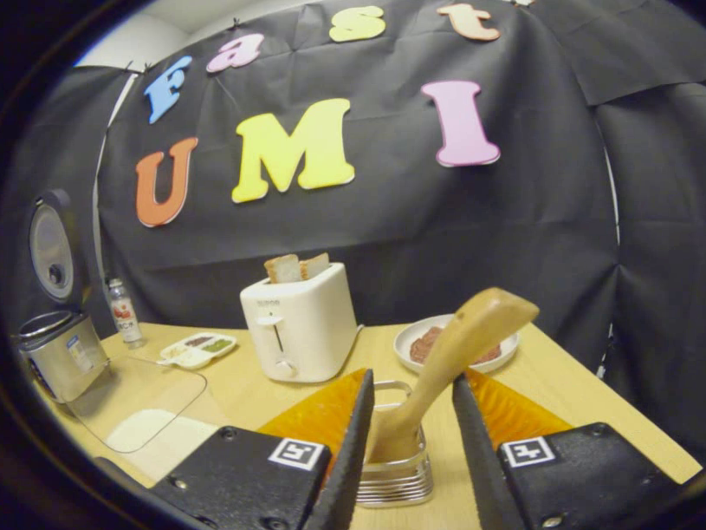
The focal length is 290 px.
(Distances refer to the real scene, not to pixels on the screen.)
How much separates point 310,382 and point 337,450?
344mm

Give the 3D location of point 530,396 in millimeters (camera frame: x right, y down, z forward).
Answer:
(202, 183, 247)

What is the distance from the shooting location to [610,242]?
1.738 feet

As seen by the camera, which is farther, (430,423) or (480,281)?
(480,281)

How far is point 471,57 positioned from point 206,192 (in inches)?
36.13

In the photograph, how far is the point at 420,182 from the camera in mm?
633

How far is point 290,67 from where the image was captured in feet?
2.229

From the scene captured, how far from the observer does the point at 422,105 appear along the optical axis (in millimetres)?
615

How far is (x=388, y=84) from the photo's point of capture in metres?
0.633

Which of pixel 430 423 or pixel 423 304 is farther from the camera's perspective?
pixel 423 304

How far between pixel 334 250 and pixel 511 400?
0.617 m

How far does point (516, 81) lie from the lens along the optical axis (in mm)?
538

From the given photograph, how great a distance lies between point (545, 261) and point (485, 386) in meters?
0.651

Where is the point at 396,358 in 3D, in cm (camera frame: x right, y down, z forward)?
(6.6, 17.4, 42.9)

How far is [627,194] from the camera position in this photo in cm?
44.5

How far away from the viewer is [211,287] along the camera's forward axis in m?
0.746

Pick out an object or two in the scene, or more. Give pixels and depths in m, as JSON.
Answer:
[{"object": "wooden spoon", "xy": [458, 352], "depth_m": 0.118}, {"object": "chopstick holder", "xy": [395, 474], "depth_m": 0.114}, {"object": "table", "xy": [587, 404], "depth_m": 0.189}]

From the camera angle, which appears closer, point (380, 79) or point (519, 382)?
point (519, 382)
